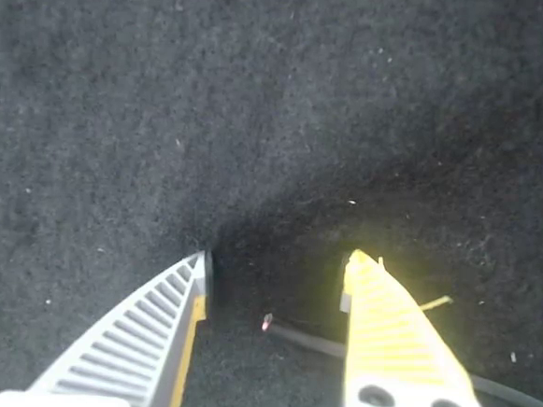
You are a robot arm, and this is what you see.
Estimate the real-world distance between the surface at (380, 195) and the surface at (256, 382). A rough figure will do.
about 7 cm

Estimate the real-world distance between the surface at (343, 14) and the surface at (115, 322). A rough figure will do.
about 9 cm

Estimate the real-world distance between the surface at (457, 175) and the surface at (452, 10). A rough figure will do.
about 4 cm

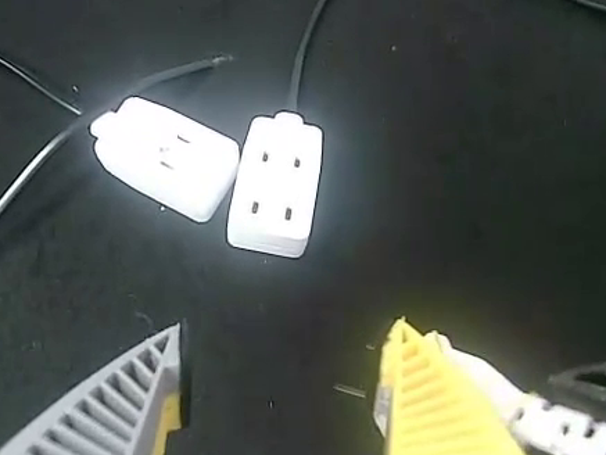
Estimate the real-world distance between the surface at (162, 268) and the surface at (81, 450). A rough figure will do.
about 15 cm

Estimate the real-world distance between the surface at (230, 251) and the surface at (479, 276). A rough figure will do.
about 9 cm

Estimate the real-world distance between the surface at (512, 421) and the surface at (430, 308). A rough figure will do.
about 12 cm

